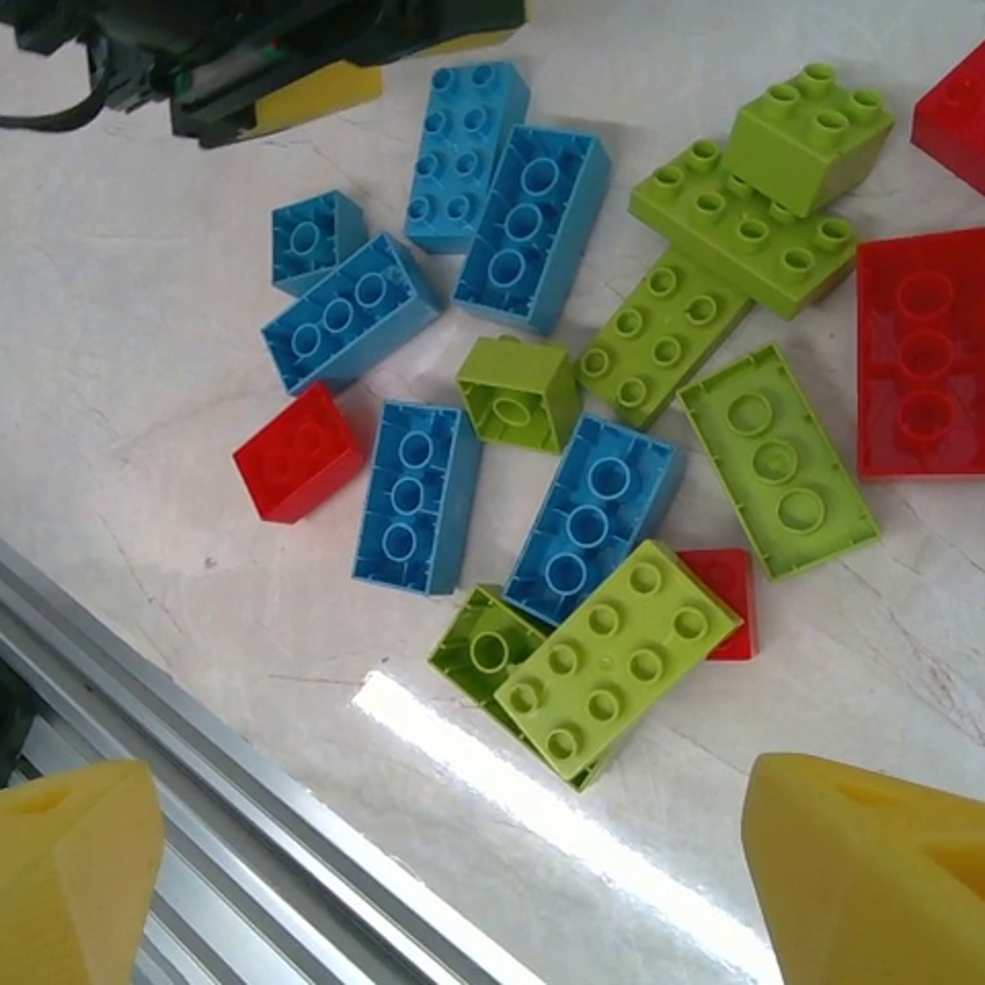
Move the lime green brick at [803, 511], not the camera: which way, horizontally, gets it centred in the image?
Left.
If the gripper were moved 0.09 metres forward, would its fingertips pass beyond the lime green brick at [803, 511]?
No.
